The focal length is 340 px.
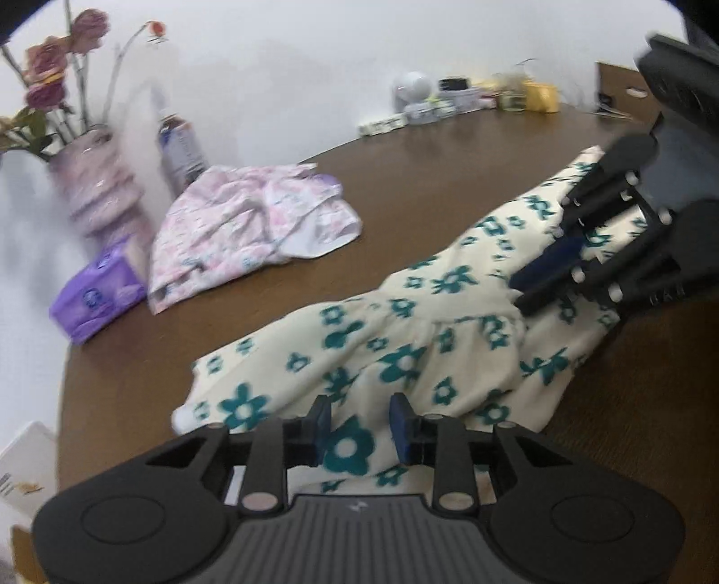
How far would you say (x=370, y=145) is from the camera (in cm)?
59.2

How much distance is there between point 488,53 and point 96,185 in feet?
3.483

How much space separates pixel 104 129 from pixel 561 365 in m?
0.596

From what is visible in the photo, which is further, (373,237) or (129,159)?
(129,159)

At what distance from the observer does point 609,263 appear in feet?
0.435

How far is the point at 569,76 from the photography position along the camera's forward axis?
90.4 centimetres

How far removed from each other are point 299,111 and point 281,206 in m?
0.413

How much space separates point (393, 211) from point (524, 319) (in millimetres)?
223

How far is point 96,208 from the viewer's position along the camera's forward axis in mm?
352

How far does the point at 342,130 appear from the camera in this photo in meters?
0.643

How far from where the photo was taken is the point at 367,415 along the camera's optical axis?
0.511ft

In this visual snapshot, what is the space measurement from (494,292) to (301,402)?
0.429 feet

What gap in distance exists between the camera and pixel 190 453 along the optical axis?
80mm

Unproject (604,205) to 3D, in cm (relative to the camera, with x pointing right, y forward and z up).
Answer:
(14.4, 15.0, 7.2)

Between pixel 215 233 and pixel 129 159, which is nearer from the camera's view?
pixel 215 233

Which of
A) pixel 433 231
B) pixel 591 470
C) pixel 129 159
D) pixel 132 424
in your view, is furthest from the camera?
pixel 129 159

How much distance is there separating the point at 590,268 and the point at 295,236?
0.253 metres

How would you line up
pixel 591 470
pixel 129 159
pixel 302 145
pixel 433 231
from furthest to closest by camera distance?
pixel 302 145, pixel 129 159, pixel 433 231, pixel 591 470

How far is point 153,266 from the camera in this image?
1.101 ft

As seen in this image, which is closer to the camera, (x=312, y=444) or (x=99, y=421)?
(x=312, y=444)

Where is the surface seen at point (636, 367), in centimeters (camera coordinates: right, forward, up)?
(17.3, 15.6, -2.6)

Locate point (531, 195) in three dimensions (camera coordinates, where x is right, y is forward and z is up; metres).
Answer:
(0.168, 0.282, 0.129)

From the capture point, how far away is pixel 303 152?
2.044ft
